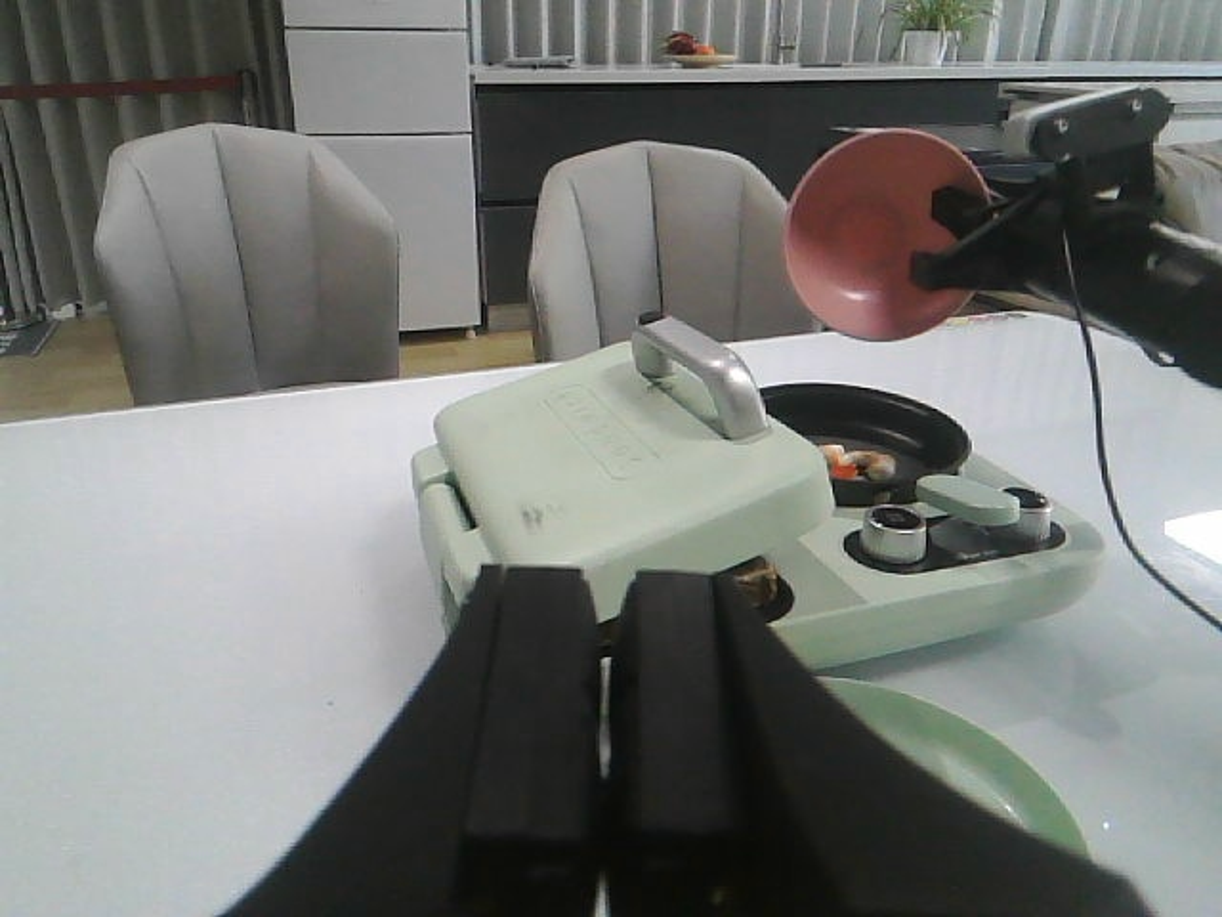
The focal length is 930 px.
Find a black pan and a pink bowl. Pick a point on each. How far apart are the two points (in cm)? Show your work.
Black pan: pixel (860, 419), depth: about 69.3 cm
Pink bowl: pixel (860, 218), depth: about 62.3 cm
Difference in the image plane: about 13.4 cm
Depth difference = 69.3 - 62.3 = 7.0 cm
Total distance = sqrt(difference in the image plane^2 + depth difference^2) = sqrt(13.4^2 + 7.0^2) = 15.1 cm
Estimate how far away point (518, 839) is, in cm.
7.1
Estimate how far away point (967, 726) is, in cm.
44.3
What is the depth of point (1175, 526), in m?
0.674
